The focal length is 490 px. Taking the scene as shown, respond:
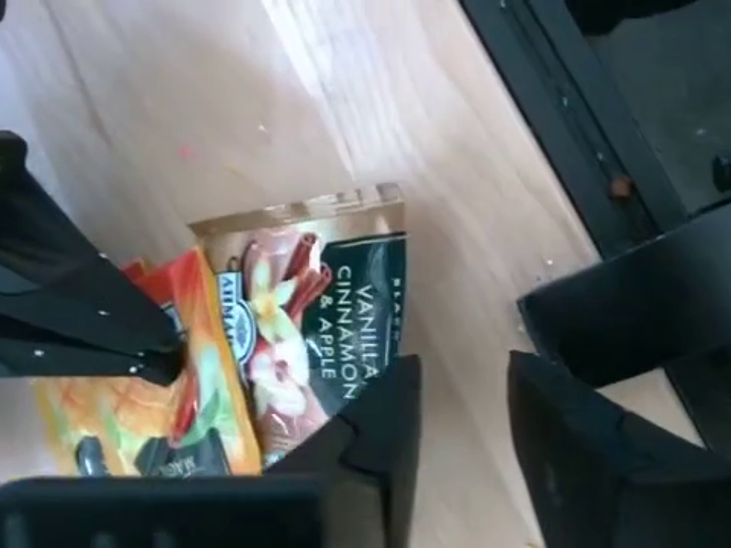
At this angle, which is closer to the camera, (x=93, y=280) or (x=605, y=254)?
(x=605, y=254)

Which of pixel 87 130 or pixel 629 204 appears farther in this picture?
pixel 87 130

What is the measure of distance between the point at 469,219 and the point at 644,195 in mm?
39

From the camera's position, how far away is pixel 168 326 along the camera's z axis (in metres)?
0.15

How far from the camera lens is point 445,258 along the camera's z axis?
0.395ft

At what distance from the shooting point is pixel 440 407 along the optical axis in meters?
0.12

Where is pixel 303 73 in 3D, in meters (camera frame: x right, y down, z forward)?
(-0.016, -0.054, 0.134)

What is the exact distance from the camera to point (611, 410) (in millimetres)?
72

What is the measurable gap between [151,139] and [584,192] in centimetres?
12.7

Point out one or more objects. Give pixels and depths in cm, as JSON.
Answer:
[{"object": "orange sachet", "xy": [174, 399], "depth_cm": 15.4}, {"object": "green sachet", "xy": [322, 326], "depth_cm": 12.7}]

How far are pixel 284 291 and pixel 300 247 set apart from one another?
1.3 centimetres

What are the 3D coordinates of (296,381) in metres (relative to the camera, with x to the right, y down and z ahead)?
(-0.018, 0.029, 0.134)

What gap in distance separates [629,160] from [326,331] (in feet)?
0.27

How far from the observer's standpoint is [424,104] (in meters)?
0.12

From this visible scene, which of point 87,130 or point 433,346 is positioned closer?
point 433,346

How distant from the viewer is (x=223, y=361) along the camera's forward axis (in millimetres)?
143

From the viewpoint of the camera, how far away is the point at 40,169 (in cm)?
17.9

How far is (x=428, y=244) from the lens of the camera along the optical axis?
0.400ft
